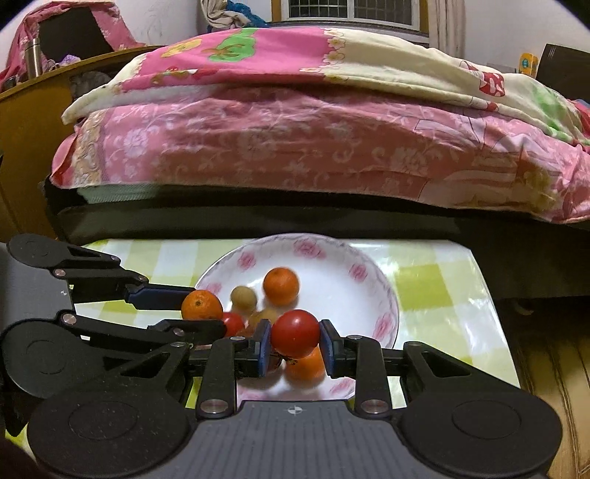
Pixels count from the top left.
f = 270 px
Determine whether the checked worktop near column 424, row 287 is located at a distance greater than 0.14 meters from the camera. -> yes
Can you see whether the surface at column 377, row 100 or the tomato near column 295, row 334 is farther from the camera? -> surface at column 377, row 100
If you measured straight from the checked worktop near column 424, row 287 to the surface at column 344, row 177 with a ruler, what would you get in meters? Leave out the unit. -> 0.143
